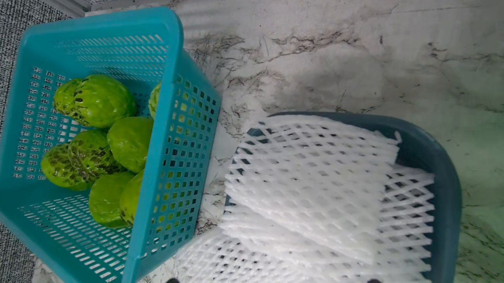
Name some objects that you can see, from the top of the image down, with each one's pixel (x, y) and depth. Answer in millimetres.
green fruit: [102, 100]; 307 mm
green fruit: [63, 102]; 337 mm
green fruit: [129, 139]; 266 mm
green fruit: [89, 152]; 306 mm
green fruit: [56, 165]; 329 mm
green fruit: [105, 195]; 271 mm
green fruit: [130, 196]; 237 mm

